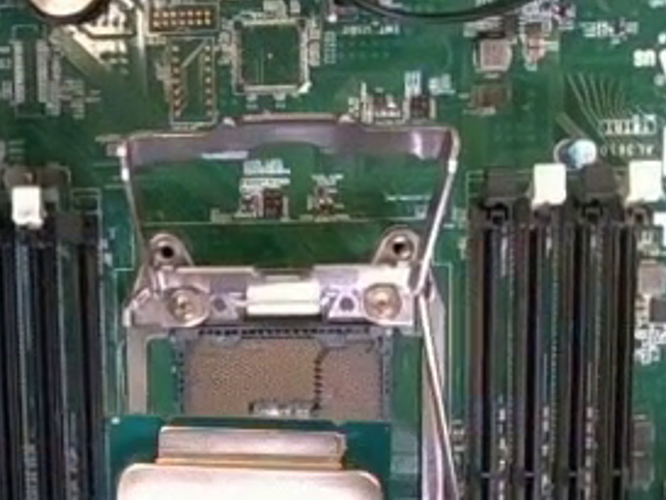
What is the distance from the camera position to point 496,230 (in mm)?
229

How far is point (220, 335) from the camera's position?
22.6 cm

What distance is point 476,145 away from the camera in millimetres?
233

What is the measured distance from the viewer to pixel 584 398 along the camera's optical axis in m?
0.236

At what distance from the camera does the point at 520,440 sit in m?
0.236

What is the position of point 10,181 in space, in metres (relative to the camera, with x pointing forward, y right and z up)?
(0.223, -0.077, 0.017)

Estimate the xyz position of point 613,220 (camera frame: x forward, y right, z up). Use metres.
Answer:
(0.229, 0.062, 0.006)

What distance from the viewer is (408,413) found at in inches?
9.23

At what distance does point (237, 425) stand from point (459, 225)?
102mm

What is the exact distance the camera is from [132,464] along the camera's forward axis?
13.8 centimetres

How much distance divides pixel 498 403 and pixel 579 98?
0.073 meters

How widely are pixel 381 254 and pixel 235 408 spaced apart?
5.1cm

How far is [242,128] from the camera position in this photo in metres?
0.168

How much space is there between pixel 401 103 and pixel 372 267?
0.040m

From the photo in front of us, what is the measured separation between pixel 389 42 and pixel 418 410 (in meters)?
0.087

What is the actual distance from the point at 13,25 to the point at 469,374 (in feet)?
0.450

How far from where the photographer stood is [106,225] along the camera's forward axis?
0.228 metres

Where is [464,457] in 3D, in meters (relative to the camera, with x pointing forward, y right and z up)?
(0.236, 0.031, -0.050)
